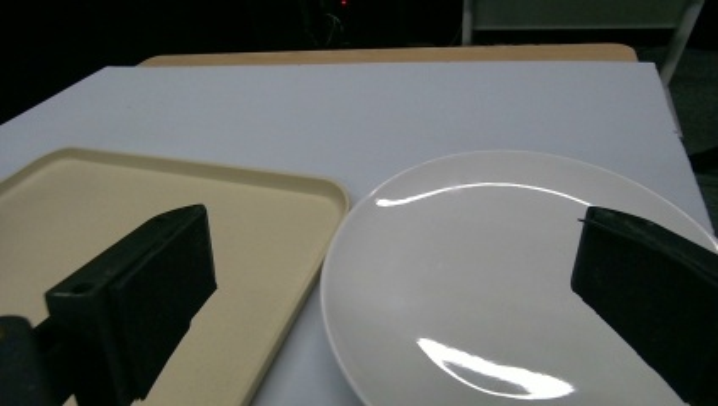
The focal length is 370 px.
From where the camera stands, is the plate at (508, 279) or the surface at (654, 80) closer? The plate at (508, 279).
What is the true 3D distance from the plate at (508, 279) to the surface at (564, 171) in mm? ~93 mm.
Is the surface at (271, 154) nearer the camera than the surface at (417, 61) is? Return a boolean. True
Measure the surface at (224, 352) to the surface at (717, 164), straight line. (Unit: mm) ~1353 mm.
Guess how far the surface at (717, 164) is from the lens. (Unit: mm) ~1013 mm.
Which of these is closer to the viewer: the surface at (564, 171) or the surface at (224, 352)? The surface at (224, 352).
